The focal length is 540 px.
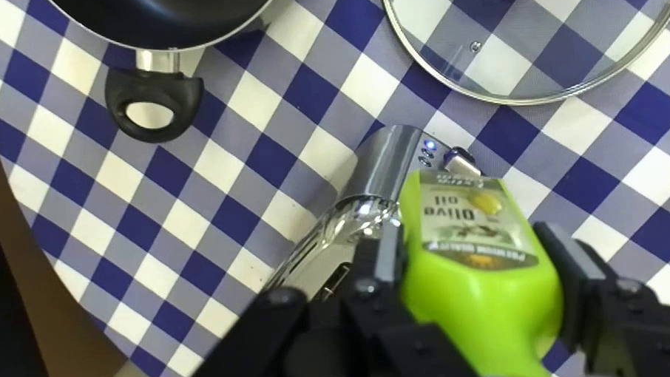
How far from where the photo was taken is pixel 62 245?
648mm

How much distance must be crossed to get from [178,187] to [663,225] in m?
0.483

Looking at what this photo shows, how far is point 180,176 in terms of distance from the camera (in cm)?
58.2

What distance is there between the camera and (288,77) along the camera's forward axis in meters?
0.519

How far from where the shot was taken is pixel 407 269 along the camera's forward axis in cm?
14.6

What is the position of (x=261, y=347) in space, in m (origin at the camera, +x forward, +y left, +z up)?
(0.104, 0.014, -0.030)

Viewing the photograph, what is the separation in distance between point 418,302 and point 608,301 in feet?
0.149

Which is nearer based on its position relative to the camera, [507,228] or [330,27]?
[507,228]

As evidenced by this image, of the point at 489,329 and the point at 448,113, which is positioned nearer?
the point at 489,329

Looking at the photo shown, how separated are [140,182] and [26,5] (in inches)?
7.93

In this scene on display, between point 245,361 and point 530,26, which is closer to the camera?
point 245,361

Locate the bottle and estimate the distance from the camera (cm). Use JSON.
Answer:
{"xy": [480, 292], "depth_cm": 13.0}

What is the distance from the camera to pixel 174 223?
60.4cm

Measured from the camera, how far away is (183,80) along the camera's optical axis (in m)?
0.437

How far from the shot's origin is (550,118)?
47.8cm

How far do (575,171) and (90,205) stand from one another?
1.676ft

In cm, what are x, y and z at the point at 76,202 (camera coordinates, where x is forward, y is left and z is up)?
(62.2, 28.7, -1.5)

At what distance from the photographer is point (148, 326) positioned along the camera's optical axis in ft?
2.172
